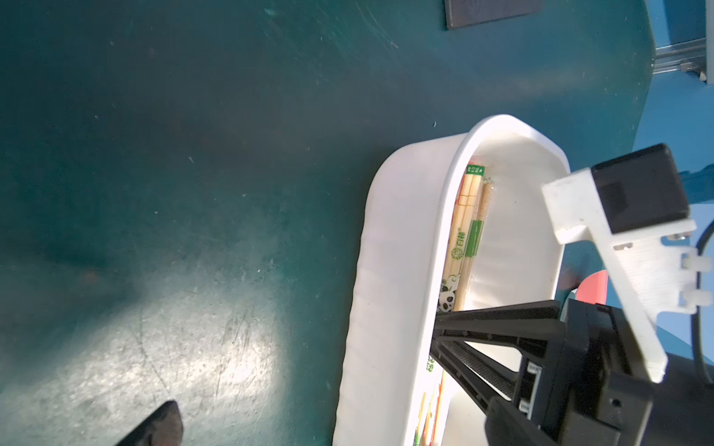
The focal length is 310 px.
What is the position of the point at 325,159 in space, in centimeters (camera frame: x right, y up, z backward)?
(-1.7, 3.1, -16.0)

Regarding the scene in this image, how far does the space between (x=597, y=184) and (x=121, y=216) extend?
0.678 feet

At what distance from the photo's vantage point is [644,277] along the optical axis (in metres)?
0.143

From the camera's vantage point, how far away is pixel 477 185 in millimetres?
225

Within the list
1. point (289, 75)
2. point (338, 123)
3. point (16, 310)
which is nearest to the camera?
point (16, 310)

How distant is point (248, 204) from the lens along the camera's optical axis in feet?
0.448

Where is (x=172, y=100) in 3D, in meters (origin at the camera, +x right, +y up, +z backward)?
(-0.070, 0.044, -0.111)

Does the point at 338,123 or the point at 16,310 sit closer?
the point at 16,310

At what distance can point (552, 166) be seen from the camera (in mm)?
206

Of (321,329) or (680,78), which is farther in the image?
(680,78)

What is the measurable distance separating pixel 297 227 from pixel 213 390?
3.26 inches

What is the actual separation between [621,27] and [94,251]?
0.609 metres

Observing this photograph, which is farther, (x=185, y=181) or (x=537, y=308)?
(x=537, y=308)

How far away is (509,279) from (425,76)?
16.2cm

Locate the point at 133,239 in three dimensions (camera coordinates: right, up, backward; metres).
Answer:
(-0.085, -0.006, -0.110)

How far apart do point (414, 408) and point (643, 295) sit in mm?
110

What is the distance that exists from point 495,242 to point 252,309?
20.2 cm

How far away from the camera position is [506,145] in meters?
0.183

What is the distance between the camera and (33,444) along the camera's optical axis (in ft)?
0.328

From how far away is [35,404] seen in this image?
0.323 feet

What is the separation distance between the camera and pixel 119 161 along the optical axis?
0.338 ft

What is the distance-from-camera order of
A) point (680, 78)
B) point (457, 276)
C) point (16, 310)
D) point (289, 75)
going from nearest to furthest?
1. point (16, 310)
2. point (289, 75)
3. point (457, 276)
4. point (680, 78)

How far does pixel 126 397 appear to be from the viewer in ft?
0.384
